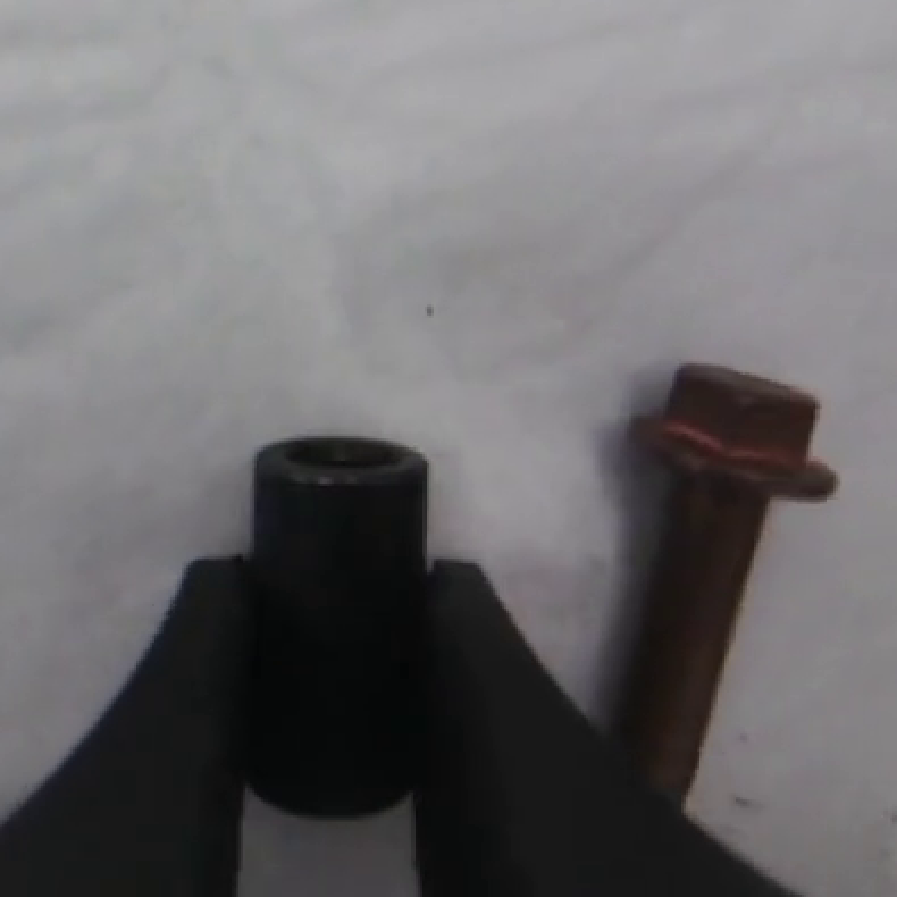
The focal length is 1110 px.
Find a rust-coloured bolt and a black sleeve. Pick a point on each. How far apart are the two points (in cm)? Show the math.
Rust-coloured bolt: at (716, 582), depth ≈ 11.2 cm
Black sleeve: at (339, 627), depth ≈ 10.1 cm
Gap in the image plane ≈ 3.8 cm
Depth gap = 11.2 - 10.1 = 1.1 cm
Total distance = √(gap in the image plane² + depth gap²) = √(3.8² + 1.1²) = 4.0 cm
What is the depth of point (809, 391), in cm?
12.3
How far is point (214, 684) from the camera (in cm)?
8.5
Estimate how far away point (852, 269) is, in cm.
12.2
